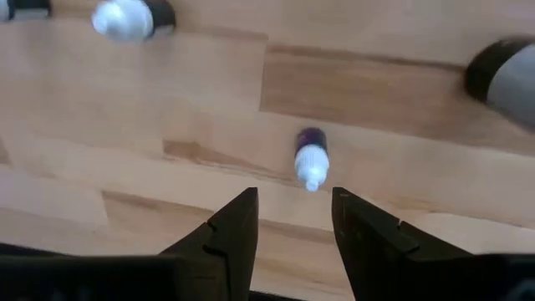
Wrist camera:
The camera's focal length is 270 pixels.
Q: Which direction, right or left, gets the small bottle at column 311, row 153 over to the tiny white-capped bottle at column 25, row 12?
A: left
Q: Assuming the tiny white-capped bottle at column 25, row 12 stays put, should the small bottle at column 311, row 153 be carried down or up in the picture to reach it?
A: up
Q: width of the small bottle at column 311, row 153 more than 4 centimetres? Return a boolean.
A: false
